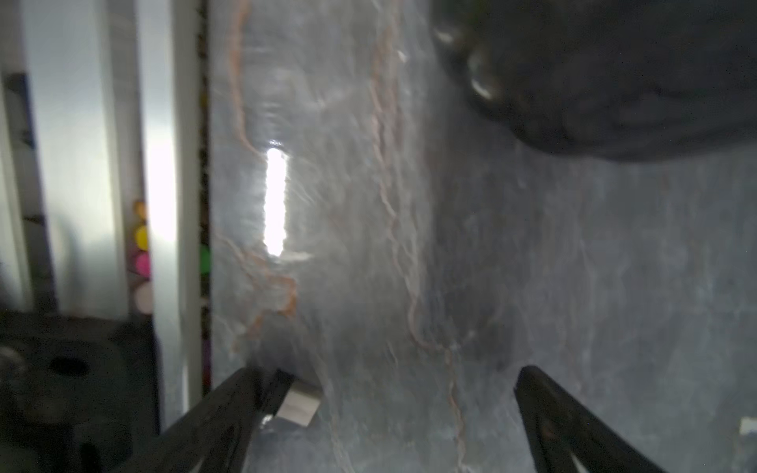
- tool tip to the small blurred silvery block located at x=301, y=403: 3 centimetres
